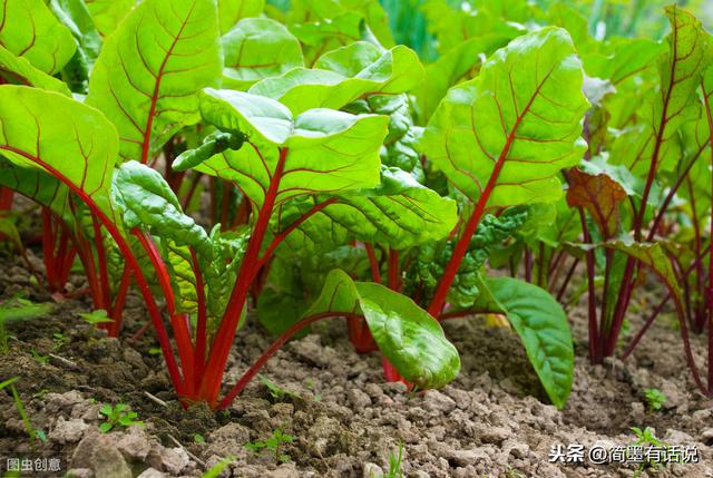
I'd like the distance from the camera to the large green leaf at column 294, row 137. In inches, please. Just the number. 26
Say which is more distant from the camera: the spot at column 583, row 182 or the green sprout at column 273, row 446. spot at column 583, row 182
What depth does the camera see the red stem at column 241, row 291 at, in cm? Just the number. 77
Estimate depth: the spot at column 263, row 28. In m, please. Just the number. 0.92
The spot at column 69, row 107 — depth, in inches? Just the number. 28
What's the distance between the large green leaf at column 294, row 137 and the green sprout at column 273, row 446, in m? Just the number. 0.22
